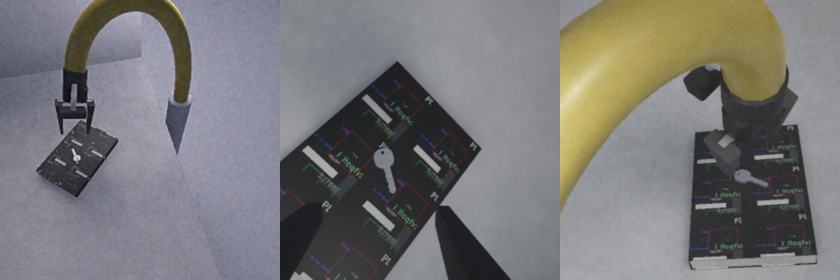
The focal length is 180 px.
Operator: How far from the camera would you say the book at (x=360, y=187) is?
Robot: Its depth is about 18.6 centimeters.
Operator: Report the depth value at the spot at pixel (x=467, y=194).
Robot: Roughly 25.5 centimeters.
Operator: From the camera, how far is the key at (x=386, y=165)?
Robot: It's roughly 19.5 centimeters from the lens.
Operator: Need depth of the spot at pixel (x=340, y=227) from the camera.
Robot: I'd estimate 17.3 centimeters.
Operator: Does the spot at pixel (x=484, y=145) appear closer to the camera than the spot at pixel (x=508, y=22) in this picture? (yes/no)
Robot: Yes
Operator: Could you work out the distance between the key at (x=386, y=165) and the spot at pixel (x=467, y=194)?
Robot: That's roughly 13.0 centimeters.
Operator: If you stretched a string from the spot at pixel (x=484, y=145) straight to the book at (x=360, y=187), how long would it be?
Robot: About 18.9 centimeters.
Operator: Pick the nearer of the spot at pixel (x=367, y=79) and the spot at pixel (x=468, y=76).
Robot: That would be the spot at pixel (x=367, y=79).
